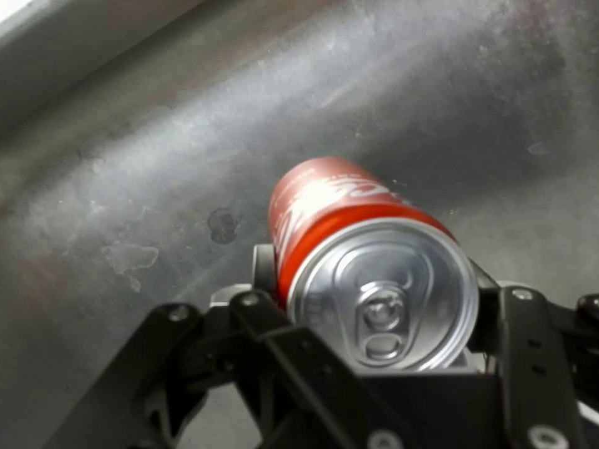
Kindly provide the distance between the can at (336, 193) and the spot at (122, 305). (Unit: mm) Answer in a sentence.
The actual distance between the can at (336, 193) and the spot at (122, 305) is close to 198 millimetres.
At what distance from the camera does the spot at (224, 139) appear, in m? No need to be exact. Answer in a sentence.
In camera coordinates, the spot at (224, 139) has a depth of 0.26 metres.
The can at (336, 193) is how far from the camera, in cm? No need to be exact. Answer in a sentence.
In this image, the depth of the can at (336, 193) is roughly 15 centimetres.
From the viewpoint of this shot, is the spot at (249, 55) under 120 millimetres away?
no
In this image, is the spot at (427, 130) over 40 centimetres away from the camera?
no
